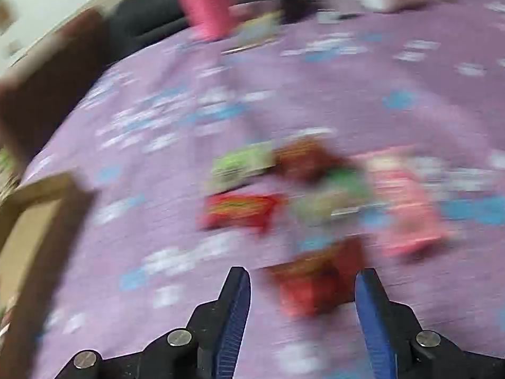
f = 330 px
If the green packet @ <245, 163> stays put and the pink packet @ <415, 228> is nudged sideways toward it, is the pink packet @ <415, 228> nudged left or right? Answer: left
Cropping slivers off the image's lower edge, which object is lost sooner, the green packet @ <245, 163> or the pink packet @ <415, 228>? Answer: the pink packet
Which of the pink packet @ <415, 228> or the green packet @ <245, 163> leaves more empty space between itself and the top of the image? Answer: the pink packet
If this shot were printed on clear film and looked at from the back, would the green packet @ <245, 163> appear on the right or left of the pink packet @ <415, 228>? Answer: right
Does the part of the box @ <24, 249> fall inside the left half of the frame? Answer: yes
